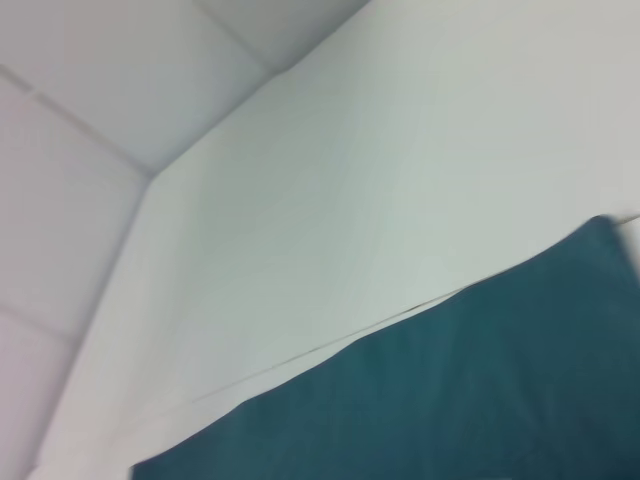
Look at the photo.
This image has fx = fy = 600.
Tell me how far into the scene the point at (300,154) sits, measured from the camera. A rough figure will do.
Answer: 78 centimeters from the camera.
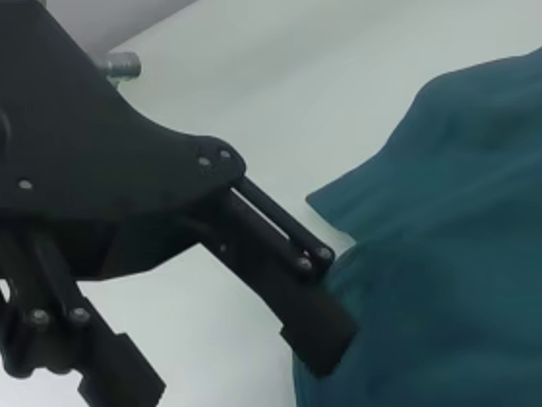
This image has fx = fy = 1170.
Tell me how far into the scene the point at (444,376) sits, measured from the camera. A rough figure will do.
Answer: 39 centimeters from the camera.
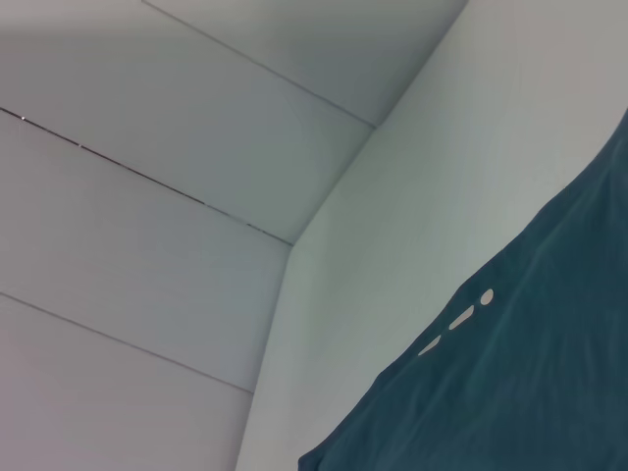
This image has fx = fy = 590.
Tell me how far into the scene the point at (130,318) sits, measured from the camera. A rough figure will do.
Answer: 106 centimeters from the camera.
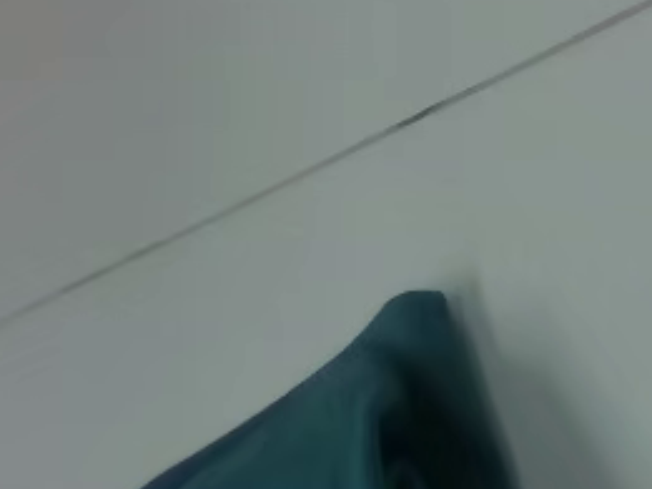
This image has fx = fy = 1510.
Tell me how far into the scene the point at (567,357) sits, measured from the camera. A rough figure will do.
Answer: 34 centimeters from the camera.
